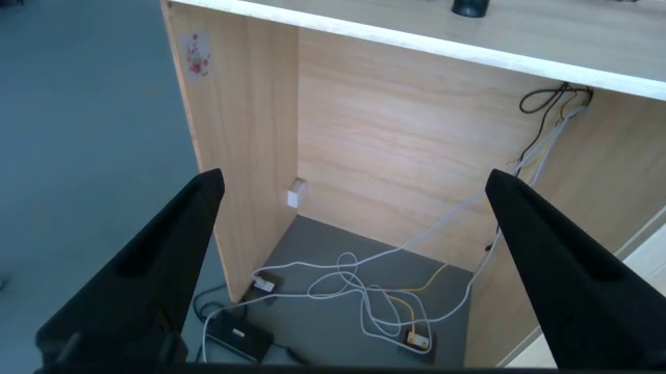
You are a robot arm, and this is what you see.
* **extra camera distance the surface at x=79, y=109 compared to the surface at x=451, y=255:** 0.6 m
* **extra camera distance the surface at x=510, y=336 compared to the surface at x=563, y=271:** 0.7 m
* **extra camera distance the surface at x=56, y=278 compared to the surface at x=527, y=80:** 0.4 m
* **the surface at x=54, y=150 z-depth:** 1.7 m
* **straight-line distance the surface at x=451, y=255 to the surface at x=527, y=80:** 0.7 m
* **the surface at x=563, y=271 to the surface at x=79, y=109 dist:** 2.4 m
